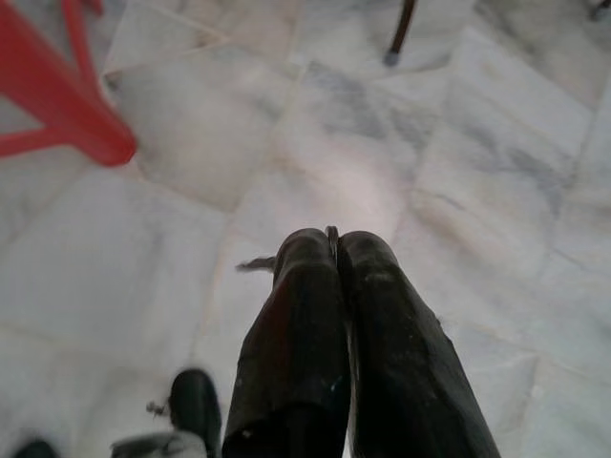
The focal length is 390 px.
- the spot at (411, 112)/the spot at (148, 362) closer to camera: the spot at (148, 362)
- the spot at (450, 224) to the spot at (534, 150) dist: 26.0 cm
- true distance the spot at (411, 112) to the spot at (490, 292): 37.0 cm
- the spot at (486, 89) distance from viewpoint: 78.7 cm
